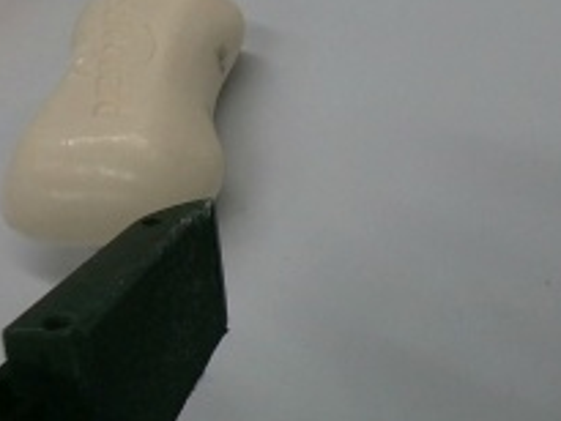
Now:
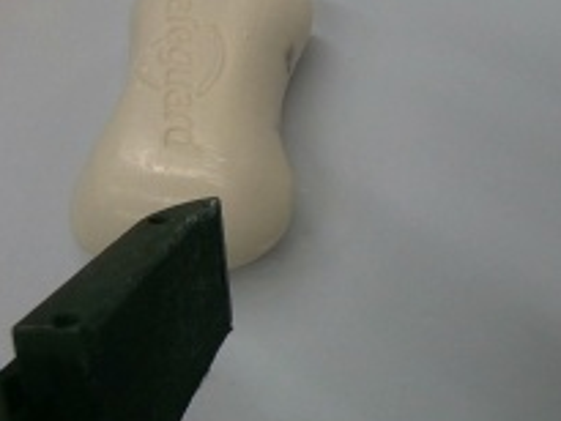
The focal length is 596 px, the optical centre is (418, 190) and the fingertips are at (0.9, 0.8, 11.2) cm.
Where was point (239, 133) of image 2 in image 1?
[166, 105]
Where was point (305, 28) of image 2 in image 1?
[237, 36]
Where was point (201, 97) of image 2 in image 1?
[130, 78]
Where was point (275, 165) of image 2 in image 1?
[202, 134]
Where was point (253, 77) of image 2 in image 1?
[182, 64]
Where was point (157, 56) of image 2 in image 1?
[92, 51]
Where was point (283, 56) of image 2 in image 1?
[214, 53]
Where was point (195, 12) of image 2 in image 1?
[130, 17]
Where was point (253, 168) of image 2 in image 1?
[178, 133]
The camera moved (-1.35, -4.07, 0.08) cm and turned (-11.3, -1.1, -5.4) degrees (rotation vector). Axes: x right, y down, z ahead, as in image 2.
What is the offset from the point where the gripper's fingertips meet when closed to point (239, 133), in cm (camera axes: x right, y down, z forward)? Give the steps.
Match in image 1: (166, 105)
Lens distortion: small
Corrected for the turn = (166, 105) rotated by (11.3, 1.1, 5.4) degrees = (182, -43)
Parallax in y = -43 − 133 = -176 px
Pixels from centre = -43 − 190 = -233 px
Depth = (focal length × move down − pixels from centre × move ahead) ÷ parallax = (596 × (-4.07) − (-233) × 0.08) ÷ (-176) = (-2425.72 − (-18.64)) ÷ (-176) = -2407.08 ÷ (-176) = 13.7 cm
Right of the camera = (x − centre x) × depth ÷ focal length = (239 − 418) × 13.7 ÷ 596 = -4.1 cm
Down from the camera = (y − centre y) × depth ÷ focal length = (133 − 190) × 13.7 ÷ 596 = -1.3 cm
From the fingertips = (right, down, depth) − fingertips = (-4.1, -1.3, 13.7) − (0.9, 0.8, 11.2) = (-5.0, -2.1, 2.5) cm
If I closed now, would that point be between the fingertips? no
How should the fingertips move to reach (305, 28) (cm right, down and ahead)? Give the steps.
Match in image 1: (237, 36)
Lens distortion: small
Corrected for the turn = (237, 36) rotated by (11.3, 1.1, 5.4) degrees = (258, -114)
Parallax in y = -114 − 28 = -142 px
Pixels from centre = -114 − 190 = -304 px
Depth = (focal length × move down − pixels from centre × move ahead) ÷ parallax = (596 × (-4.07) − (-304) × 0.08) ÷ (-142) = (-2425.72 − (-24.32)) ÷ (-142) = -2401.4 ÷ (-142) = 16.9 cm
Right of the camera = (x − centre x) × depth ÷ focal length = (305 − 418) × 16.9 ÷ 596 = -3.2 cm
Down from the camera = (y − centre y) × depth ÷ focal length = (28 − 190) × 16.9 ÷ 596 = -4.6 cm
From the fingertips = (right, down, depth) − fingertips = (-3.2, -4.6, 16.9) − (0.9, 0.8, 11.2) = (-4.1, -5.4, 5.7) cm
If I closed now, would that point be between the fingertips? no
